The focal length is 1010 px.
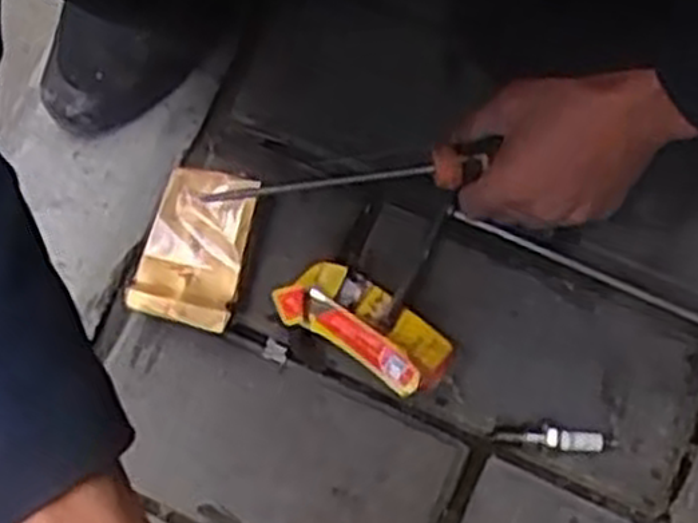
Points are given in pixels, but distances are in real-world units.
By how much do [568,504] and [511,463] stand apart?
0.139 feet

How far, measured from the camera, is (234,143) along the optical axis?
0.704 metres

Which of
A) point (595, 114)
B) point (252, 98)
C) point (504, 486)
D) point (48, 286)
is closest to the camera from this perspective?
point (48, 286)

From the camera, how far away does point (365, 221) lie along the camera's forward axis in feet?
2.244

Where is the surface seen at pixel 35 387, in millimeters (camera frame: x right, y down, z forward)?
(-108, 43, 342)

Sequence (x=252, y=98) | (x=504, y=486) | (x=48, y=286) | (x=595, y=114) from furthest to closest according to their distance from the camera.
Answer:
(x=252, y=98) → (x=504, y=486) → (x=595, y=114) → (x=48, y=286)

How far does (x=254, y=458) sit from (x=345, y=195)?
0.186m

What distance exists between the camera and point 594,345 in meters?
0.658

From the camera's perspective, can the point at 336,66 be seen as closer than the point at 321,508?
No

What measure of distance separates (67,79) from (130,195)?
87 mm

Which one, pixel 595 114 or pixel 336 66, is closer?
pixel 595 114

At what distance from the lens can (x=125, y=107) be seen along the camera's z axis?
69.3 centimetres

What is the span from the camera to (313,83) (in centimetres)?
71.8

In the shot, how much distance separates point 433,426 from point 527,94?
214mm

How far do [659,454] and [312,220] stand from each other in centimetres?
27.0

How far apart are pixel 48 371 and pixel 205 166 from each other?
0.365m

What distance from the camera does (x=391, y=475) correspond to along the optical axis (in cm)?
62.4

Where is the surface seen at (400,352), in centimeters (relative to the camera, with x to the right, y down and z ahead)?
(3.1, 5.5, 60.8)

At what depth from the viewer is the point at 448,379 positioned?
64.2 centimetres

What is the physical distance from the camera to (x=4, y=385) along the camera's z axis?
333mm

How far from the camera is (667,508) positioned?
0.633 m

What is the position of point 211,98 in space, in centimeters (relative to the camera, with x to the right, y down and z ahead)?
(-9.7, -11.5, 71.1)

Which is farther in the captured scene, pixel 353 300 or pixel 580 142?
pixel 353 300
